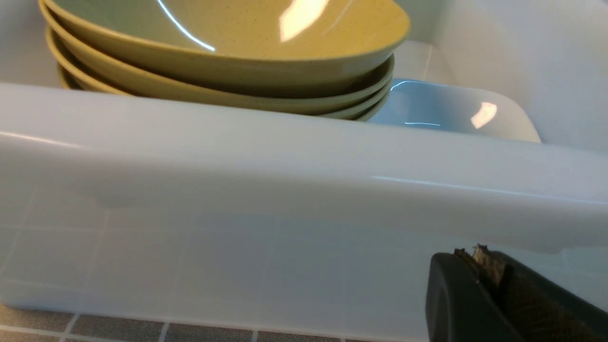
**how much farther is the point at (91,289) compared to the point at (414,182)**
About 80 mm.

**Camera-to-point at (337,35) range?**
About 338 mm.

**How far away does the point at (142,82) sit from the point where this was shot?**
About 200 mm.

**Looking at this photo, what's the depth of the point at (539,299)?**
About 91 mm.

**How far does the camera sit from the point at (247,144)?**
About 119 mm.

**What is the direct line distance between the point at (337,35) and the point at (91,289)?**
About 249 mm.

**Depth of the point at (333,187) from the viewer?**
About 115 mm.

